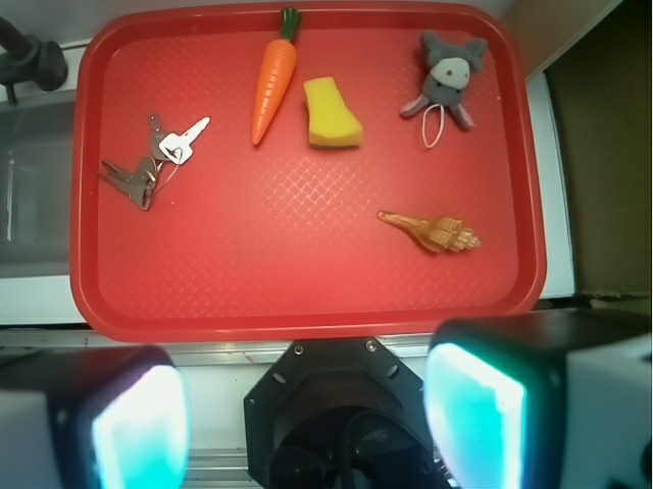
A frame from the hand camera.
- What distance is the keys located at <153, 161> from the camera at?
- 30.2 cm.
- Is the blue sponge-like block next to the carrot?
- The sponge-like block next to the carrot is yellow, not blue.
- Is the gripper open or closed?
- It is open.
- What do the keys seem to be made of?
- The keys seem to be made of metal.
